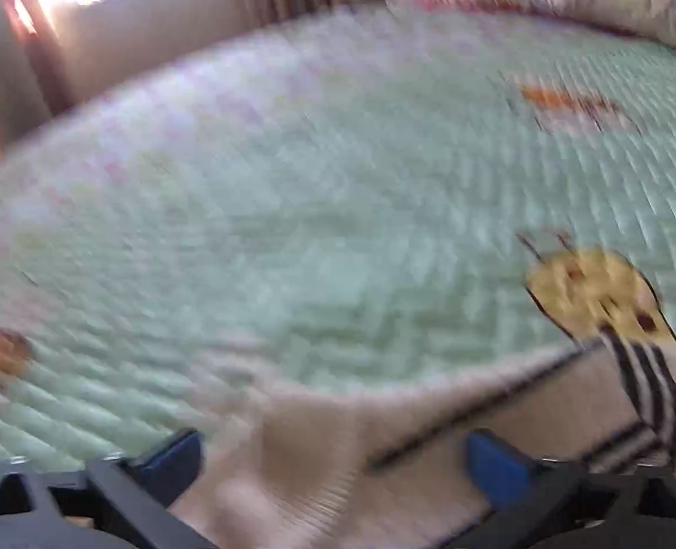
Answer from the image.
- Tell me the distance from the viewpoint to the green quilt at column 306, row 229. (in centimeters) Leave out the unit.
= 26.2
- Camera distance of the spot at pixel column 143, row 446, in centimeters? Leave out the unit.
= 15.9
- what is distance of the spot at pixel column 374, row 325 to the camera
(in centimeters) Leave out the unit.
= 18.8
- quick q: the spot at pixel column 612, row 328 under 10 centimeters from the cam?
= No.
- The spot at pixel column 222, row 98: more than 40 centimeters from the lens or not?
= Yes.
